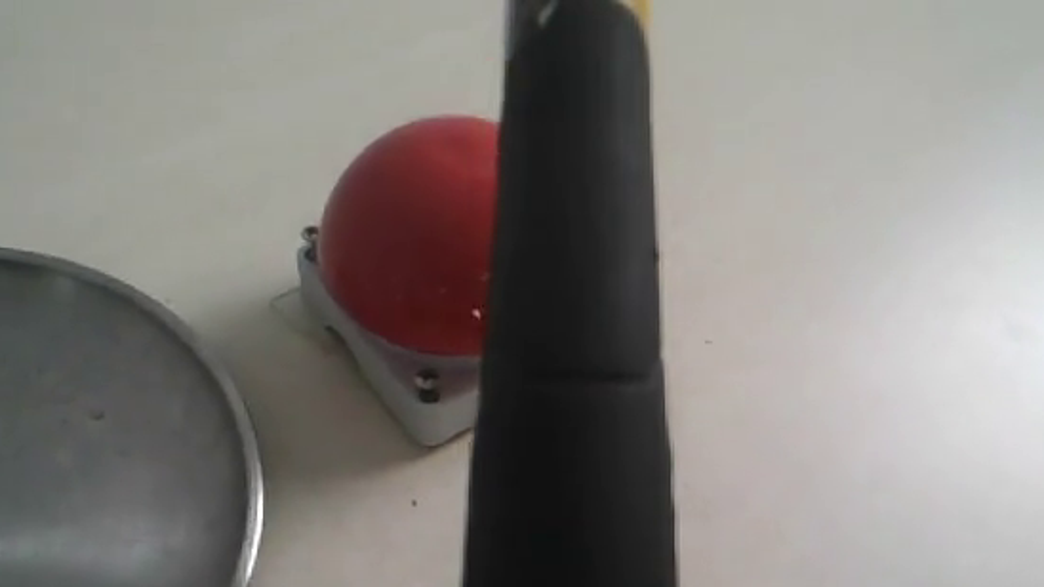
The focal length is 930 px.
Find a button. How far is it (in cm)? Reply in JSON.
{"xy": [410, 237], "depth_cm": 27.9}
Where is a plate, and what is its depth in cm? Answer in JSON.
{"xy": [84, 534], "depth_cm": 27.5}
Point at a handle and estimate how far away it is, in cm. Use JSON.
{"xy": [572, 380], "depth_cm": 8.6}
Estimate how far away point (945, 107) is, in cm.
46.0
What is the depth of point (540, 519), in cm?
8.2
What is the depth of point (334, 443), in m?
0.307
